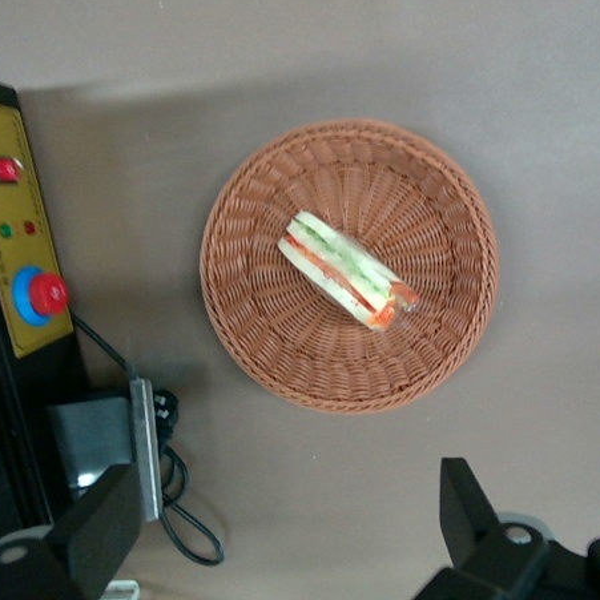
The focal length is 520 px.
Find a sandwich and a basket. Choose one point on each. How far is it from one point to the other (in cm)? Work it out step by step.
Sandwich: at (349, 270), depth ≈ 46.2 cm
Basket: at (258, 346), depth ≈ 54.4 cm
Difference in the image plane ≈ 12.5 cm
Depth difference = 54.4 - 46.2 = 8.2 cm
Straight-line distance = √(difference in the image plane² + depth difference²) = √(12.5² + 8.2²) = 14.9 cm
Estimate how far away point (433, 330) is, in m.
0.56
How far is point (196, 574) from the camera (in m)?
0.64
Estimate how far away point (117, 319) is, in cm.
57.2
